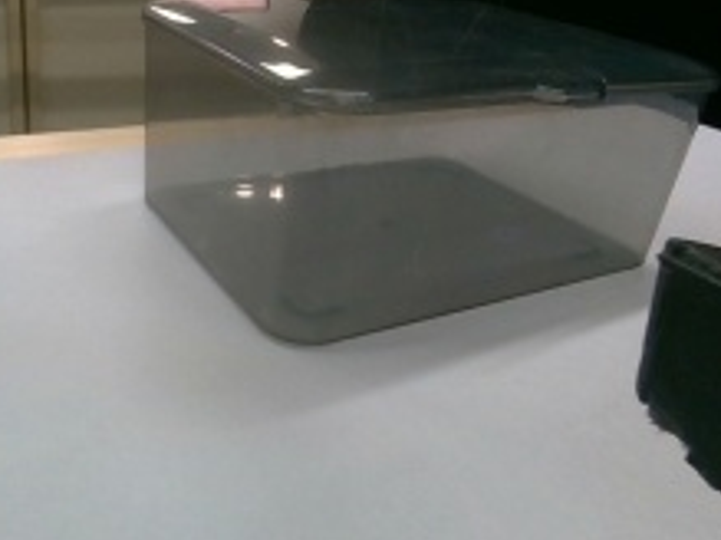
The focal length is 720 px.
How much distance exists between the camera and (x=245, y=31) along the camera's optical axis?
0.289m

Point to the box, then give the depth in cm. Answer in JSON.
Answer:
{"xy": [416, 153], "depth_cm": 26.1}

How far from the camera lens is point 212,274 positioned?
0.311 metres

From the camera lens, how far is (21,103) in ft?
4.626

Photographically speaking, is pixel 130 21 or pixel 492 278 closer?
pixel 492 278

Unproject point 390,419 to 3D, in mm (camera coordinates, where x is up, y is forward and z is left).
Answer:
(-51, 252, -9)

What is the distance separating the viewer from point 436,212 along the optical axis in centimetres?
28.2

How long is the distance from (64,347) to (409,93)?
0.503 ft

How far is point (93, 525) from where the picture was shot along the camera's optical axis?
18.8 centimetres

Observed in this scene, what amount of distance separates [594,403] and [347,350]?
91 mm

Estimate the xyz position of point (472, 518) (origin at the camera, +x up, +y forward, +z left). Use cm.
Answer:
(-7.2, 22.0, -3.1)

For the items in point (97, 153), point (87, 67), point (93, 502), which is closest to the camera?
point (93, 502)

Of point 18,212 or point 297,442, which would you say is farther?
point 18,212

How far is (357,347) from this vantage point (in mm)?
286

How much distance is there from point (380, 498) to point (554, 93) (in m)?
0.165

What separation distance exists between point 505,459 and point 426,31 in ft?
0.622

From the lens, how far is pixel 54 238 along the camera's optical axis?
0.318 m

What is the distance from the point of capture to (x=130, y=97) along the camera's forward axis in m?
1.580
